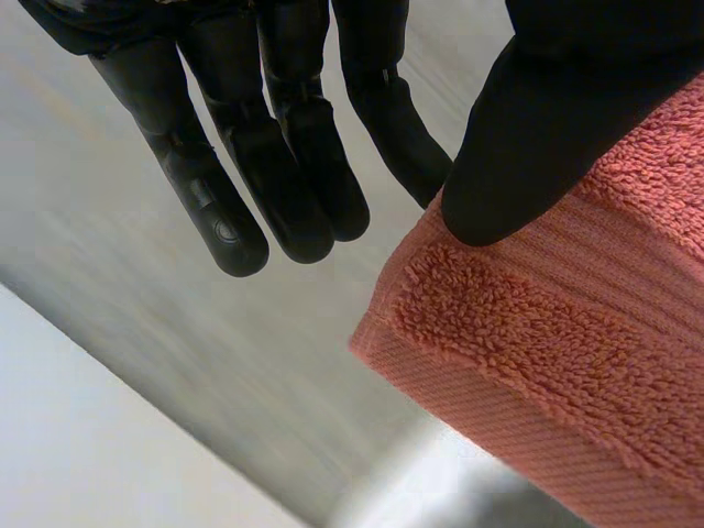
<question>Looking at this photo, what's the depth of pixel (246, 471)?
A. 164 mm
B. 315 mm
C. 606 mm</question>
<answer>C</answer>
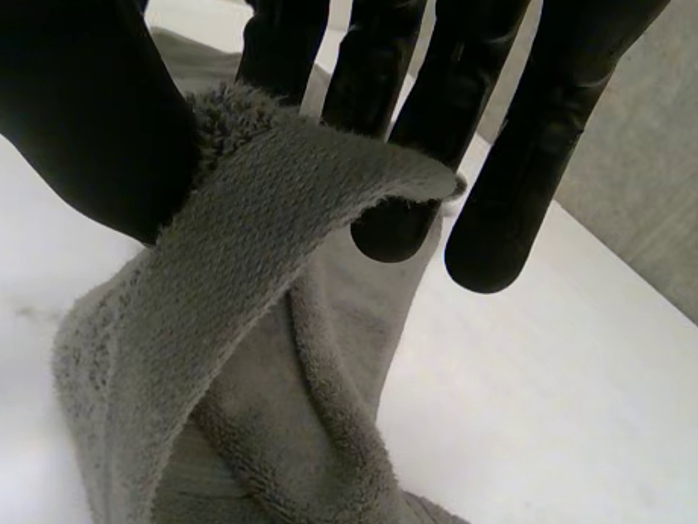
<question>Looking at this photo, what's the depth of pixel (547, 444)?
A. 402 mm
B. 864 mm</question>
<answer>A</answer>
